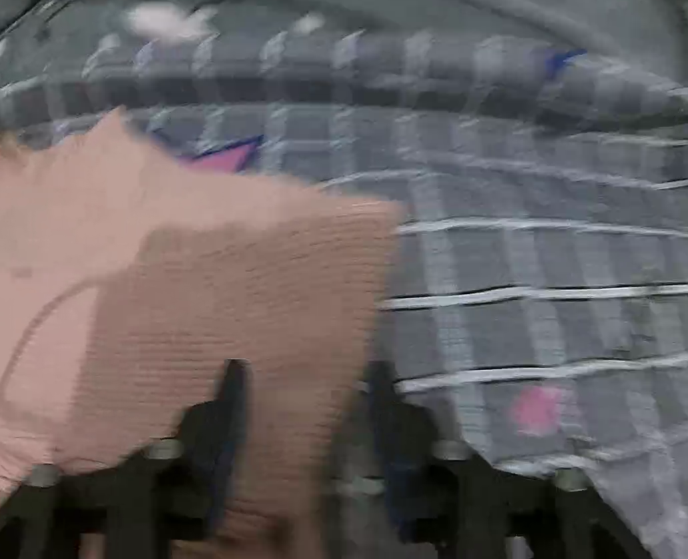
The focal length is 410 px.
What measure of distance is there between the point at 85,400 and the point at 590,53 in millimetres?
326

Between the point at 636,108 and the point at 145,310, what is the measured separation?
12.16 inches

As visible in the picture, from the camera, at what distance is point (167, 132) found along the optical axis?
0.235 meters

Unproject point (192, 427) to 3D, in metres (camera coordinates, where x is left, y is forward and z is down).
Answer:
(0.035, 0.088, 0.035)

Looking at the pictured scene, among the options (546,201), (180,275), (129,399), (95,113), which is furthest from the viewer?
(95,113)

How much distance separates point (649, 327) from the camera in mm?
159

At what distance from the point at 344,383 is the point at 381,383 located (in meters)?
0.018

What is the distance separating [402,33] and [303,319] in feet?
0.579

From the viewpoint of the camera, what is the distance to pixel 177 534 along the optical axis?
0.065 m

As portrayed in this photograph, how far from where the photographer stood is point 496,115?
0.239 m

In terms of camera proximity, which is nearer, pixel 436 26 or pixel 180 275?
pixel 180 275

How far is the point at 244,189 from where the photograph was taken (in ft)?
0.641

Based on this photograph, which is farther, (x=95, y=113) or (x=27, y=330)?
(x=95, y=113)

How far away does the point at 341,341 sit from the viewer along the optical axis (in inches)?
5.30

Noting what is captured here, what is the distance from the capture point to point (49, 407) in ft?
0.393

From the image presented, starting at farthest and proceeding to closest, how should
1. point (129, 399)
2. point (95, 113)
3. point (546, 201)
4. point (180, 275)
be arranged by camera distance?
point (95, 113), point (546, 201), point (180, 275), point (129, 399)

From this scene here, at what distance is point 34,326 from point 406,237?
169 mm

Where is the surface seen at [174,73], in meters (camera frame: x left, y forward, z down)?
(0.102, 0.214, -0.127)

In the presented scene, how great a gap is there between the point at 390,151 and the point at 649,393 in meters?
0.189

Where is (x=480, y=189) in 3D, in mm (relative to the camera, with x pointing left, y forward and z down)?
(-75, 212, -48)

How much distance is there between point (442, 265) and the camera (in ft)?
0.582

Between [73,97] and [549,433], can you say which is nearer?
[549,433]

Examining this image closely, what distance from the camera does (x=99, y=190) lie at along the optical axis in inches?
7.15
